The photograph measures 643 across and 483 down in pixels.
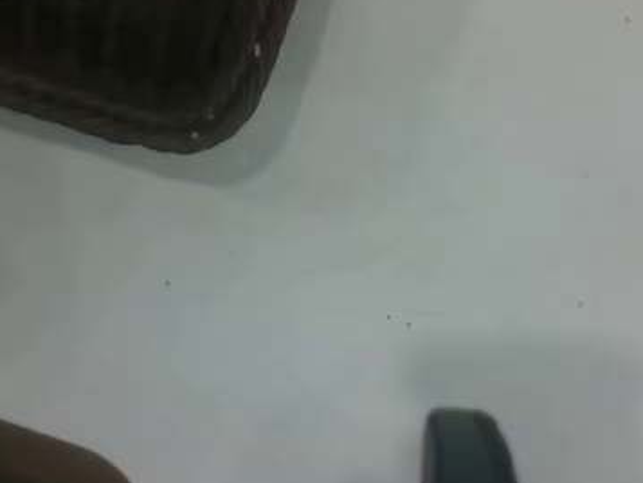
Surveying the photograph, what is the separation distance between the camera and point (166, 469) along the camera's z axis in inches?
20.37

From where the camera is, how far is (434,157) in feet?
1.73

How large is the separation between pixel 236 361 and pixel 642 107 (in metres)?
0.23

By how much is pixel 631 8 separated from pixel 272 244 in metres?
0.20

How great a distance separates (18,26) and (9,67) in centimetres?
9.6

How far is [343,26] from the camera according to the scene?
1.758 feet

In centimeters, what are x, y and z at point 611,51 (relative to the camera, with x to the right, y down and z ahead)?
(13.7, -9.0, 52.8)

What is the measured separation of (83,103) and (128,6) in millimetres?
108

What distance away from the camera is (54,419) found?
522 millimetres

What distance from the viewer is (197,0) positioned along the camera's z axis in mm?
526

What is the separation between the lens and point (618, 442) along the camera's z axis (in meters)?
0.51

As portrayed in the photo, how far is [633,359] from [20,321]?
0.29 m

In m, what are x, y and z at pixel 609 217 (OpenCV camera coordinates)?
(0.134, -0.011, 0.520)

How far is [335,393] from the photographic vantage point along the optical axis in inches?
20.36

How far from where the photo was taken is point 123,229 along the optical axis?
1.739ft

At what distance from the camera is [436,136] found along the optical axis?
1.731 ft

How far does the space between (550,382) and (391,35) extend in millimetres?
181

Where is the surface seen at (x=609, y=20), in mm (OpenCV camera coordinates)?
(137, -105, 530)
